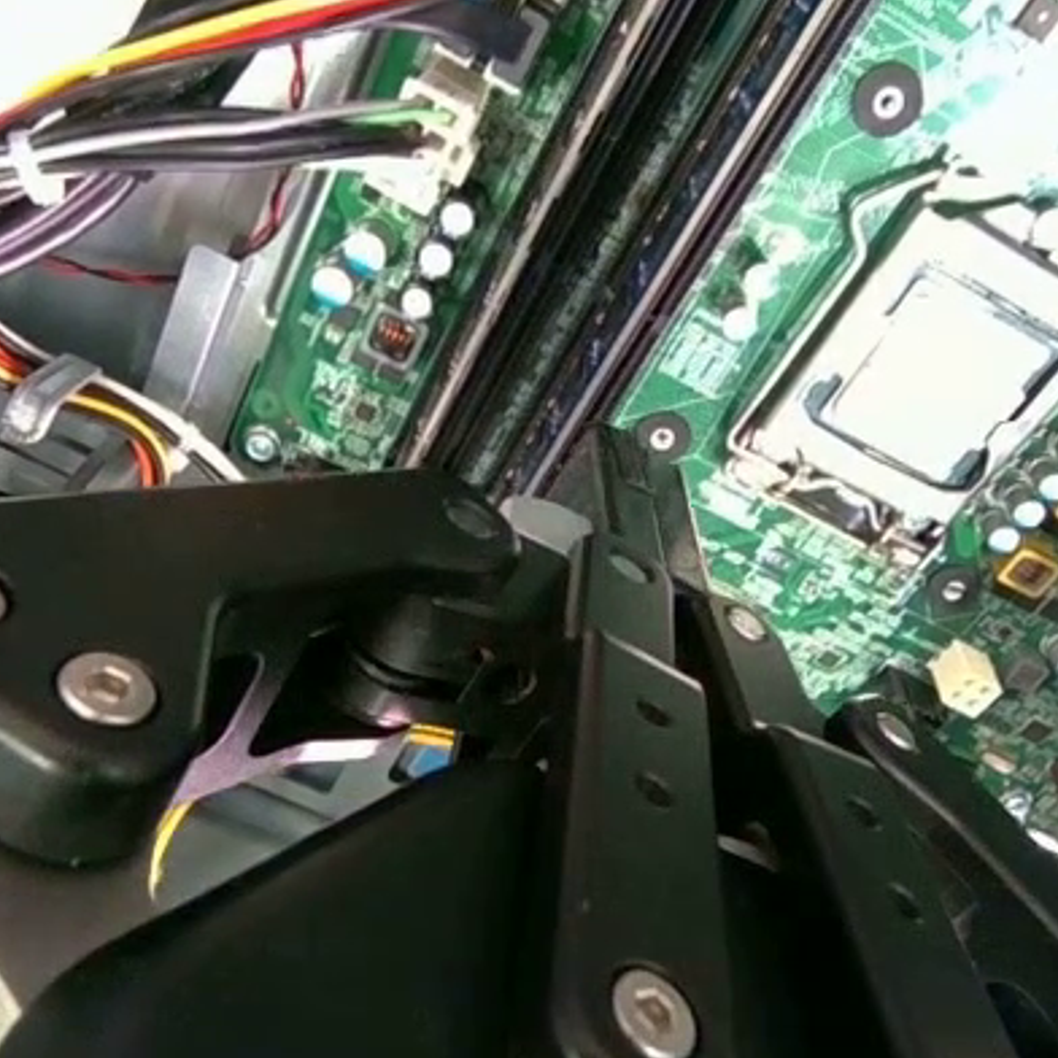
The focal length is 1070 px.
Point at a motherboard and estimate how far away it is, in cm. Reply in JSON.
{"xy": [1021, 384], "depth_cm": 20.5}
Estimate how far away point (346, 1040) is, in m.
0.062
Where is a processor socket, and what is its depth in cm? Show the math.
Pixel: (921, 376)
Edges: (800, 505), (1033, 254)
Apparent size = √((1033 − 800)² + (505 − 254)²) = 342 px
True size ≈ 6.5 cm
Distance from the camera = focal length × true size / apparent size = 1070 × 6.5 / 342 = 20.3 cm
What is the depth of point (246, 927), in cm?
6.6
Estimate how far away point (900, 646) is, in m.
0.248
